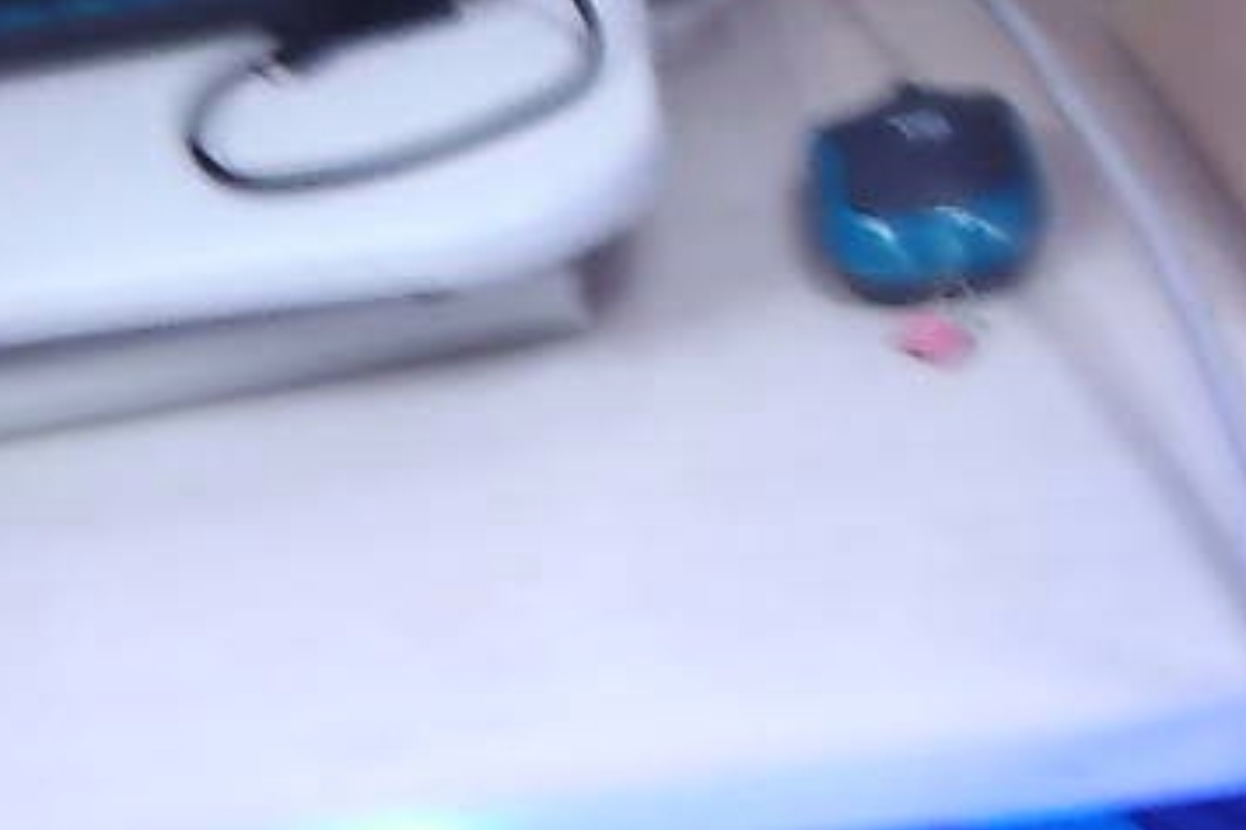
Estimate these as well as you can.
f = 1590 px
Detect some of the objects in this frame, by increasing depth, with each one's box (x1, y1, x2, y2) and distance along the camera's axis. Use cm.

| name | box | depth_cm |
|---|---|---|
| small pink object | [896, 308, 976, 368] | 38.9 |
| dark computer mouse | [812, 84, 1046, 305] | 39.6 |

